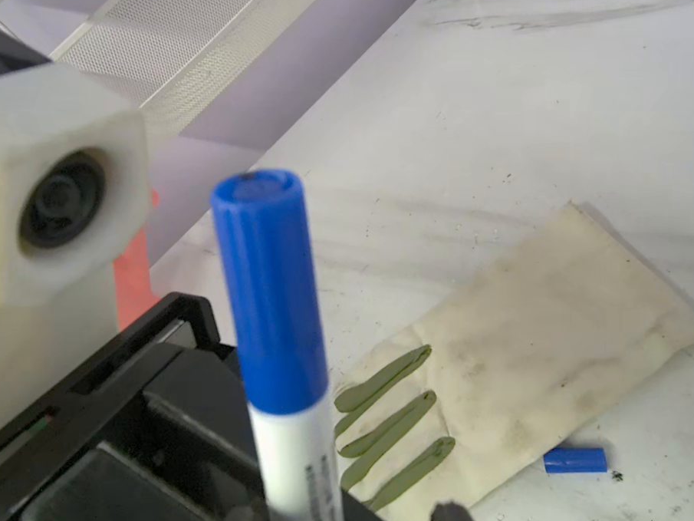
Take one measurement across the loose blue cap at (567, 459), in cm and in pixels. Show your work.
Actual size ≈ 3.5 cm
Endpoints: (543, 459), (606, 459)
Size in pixels = 606 − 543 = 63 px
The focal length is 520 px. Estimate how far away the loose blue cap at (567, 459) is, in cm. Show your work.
Depth = focal length × actual size / size in pixels = 520 × 3.5 / 63 = 28.9 cm
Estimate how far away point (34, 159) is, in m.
0.078
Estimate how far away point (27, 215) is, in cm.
8.3
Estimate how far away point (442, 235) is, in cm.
45.4
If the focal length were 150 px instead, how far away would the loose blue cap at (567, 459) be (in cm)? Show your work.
Depth = focal length × actual size / size in pixels = 150 × 3.5 / 63 = 8.3 cm
